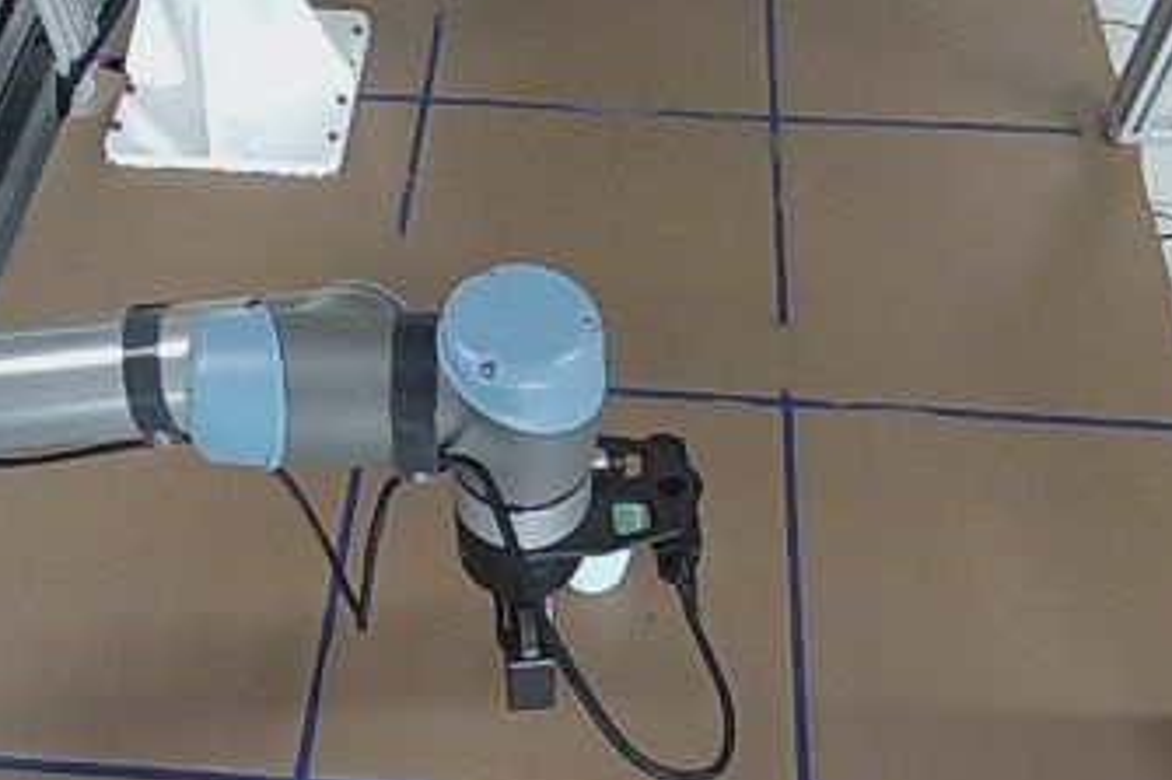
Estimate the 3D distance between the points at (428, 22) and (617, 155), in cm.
31.6
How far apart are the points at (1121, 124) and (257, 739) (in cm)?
110.3
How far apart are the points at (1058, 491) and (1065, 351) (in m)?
0.167
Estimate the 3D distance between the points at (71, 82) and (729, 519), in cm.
88.1
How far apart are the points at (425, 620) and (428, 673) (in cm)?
4.8
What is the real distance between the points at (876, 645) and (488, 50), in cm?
84.8
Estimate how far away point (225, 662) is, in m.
1.085
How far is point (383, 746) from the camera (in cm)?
104.2
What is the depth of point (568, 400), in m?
0.579
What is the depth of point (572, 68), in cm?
152.0
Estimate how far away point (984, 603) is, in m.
1.119
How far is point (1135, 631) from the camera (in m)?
1.102
